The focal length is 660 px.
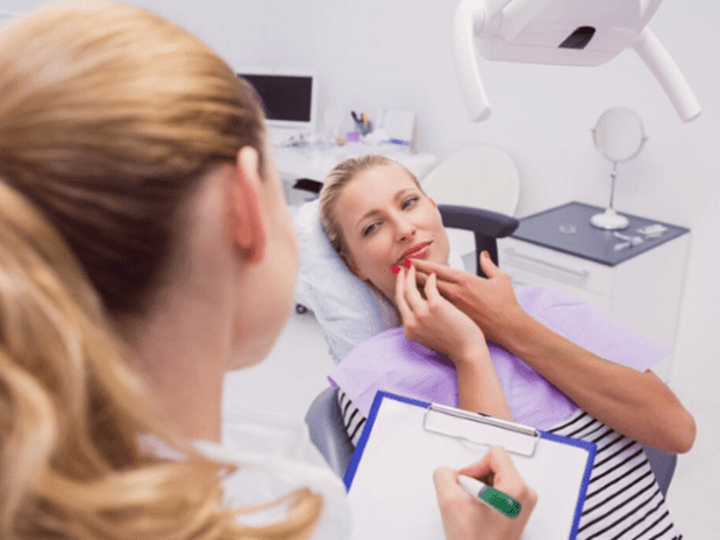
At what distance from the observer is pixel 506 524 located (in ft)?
2.50

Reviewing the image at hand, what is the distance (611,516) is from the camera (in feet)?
3.32

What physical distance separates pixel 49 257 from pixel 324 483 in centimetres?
26

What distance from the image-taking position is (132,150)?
0.40 m

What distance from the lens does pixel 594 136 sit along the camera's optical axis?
2.36 meters

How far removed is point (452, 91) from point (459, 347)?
2073 mm

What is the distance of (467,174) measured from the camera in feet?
9.42

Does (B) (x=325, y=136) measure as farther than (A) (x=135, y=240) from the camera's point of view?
Yes

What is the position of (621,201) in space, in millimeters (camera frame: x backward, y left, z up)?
(-2508, -996, 259)

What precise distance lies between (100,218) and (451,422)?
686mm

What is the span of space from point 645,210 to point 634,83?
1.51 feet

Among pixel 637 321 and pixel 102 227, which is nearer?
pixel 102 227

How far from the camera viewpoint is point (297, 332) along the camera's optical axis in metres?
3.01

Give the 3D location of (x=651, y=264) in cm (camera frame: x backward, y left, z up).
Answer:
(-222, -98, 2)

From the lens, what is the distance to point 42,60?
400 mm

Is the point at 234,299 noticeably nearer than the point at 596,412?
Yes

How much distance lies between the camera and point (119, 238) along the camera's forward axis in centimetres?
40

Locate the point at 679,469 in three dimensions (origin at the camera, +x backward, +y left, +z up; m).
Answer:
(-2.09, -1.02, -0.64)

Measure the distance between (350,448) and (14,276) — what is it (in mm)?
887

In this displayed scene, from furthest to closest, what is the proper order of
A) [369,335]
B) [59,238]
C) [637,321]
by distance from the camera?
[637,321] → [369,335] → [59,238]

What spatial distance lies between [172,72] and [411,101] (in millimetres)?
2811

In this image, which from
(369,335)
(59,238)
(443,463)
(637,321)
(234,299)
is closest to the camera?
(59,238)

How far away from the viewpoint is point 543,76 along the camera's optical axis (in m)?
2.58
